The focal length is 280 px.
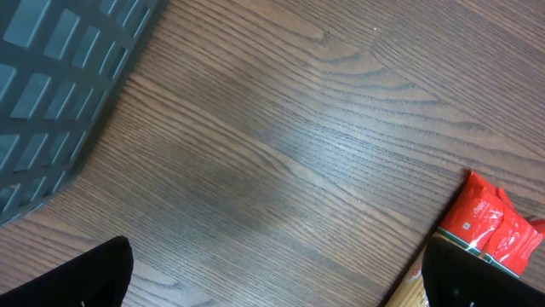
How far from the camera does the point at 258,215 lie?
27.5 cm

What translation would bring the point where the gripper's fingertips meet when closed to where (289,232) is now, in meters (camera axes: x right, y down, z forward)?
(0.016, 0.044, 0.182)

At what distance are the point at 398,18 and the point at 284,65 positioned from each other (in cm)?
12.1

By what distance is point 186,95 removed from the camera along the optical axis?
26.6 centimetres

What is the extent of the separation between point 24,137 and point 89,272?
129 mm

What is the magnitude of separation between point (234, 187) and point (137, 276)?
0.436 ft

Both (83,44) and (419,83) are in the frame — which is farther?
(419,83)

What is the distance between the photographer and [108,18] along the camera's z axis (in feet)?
0.558

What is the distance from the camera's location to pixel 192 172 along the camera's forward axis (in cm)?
27.0

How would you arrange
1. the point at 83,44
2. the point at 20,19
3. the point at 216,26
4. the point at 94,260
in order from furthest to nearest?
the point at 216,26 → the point at 83,44 → the point at 20,19 → the point at 94,260

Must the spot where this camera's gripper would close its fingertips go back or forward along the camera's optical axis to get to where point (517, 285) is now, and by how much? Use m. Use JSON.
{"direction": "back", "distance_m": 0.032}

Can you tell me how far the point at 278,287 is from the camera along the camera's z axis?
0.920ft

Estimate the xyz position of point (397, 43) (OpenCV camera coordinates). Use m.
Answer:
(0.121, -0.108, 0.270)

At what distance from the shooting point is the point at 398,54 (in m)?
0.271

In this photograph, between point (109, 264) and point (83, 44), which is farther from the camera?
point (83, 44)

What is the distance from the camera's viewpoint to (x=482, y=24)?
10.72 inches

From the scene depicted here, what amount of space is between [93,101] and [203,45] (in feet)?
0.360

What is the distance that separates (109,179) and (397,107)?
0.292m

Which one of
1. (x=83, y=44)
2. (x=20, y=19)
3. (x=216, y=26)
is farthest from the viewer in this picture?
(x=216, y=26)

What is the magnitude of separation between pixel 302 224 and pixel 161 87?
192 millimetres

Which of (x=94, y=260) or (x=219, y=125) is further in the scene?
(x=219, y=125)

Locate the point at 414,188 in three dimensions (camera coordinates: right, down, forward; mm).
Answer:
(143, 35, 279)

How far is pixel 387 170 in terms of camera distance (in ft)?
0.909

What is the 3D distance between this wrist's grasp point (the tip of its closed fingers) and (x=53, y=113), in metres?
0.162

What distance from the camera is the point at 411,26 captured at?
270mm

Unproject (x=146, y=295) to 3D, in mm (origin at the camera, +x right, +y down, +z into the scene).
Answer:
(-129, 142, 276)

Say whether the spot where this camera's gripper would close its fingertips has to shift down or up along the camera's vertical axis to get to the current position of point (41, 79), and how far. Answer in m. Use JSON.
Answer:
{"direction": "up", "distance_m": 0.073}
